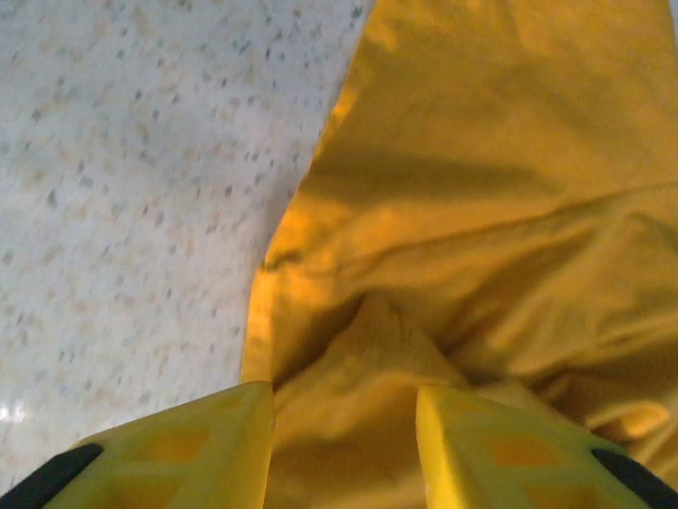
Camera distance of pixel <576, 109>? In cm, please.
roughly 16.5 cm

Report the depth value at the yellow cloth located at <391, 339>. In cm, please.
roughly 14.7 cm

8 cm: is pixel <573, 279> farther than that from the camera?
yes

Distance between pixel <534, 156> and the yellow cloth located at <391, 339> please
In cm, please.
roughly 9.3 cm

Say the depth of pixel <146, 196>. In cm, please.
roughly 12.6 cm

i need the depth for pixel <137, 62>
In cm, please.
roughly 11.7 cm

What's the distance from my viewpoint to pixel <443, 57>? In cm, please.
roughly 14.5 cm

